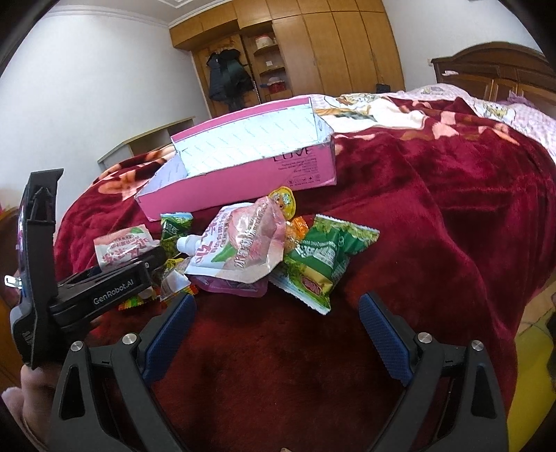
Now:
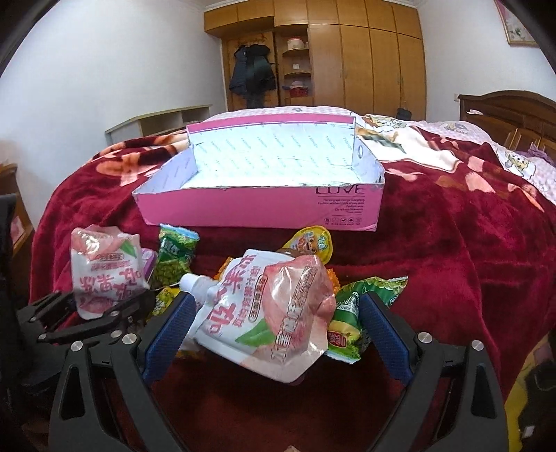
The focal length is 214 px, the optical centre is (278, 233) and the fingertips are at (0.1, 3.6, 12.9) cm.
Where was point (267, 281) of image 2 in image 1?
[231, 218]
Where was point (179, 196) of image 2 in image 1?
[171, 189]
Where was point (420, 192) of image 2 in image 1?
[376, 145]
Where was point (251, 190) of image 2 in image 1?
[224, 171]
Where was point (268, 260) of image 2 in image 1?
[234, 208]
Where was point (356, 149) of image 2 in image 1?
[317, 124]
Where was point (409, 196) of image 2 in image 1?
[366, 151]
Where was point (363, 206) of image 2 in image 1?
[317, 164]
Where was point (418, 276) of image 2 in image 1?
[369, 207]
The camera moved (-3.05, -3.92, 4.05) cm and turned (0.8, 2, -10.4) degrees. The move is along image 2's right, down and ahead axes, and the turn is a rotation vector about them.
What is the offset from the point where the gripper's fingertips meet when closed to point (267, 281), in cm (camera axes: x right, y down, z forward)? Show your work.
Same point in image 1: (231, 218)
Lens distortion: small
With the camera's turn undone = (231, 218) rotated by (-0.8, -2, 10.4) degrees = (226, 212)
Parallax in y = 212 − 281 = -69 px
Pixels from centre = 212 − 233 = -21 px
Depth = (focal length × move down − pixels from centre × move ahead) ÷ parallax = (214 × (-3.92) − (-21) × 4.05) ÷ (-69) = (-838.88 − (-85.05)) ÷ (-69) = -753.83 ÷ (-69) = 10.9 cm
Right of the camera = (x − centre x) × depth ÷ focal length = (267 − 278) × 10.9 ÷ 214 = -0.6 cm
Down from the camera = (y − centre y) × depth ÷ focal length = (281 − 233) × 10.9 ÷ 214 = 2.4 cm
From the fingertips = (right, down, depth) − fingertips = (-0.6, 2.4, 10.9) − (0.1, 3.6, 12.9) = (-0.7, -1.2, -2.0) cm
Between the fingers? maybe
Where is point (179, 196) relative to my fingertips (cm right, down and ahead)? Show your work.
Same point in image 1: (171, 189)
Lens distortion: too large to triangulate
Depth by eye ≈ 20.4 cm
Right of the camera ≈ -10.3 cm
Down from the camera ≈ -3.8 cm
From the fingertips = (right, down, depth) − fingertips = (-10.3, -3.8, 20.4) − (0.1, 3.6, 12.9) = (-10.4, -7.4, 7.5) cm
Between the fingers? no
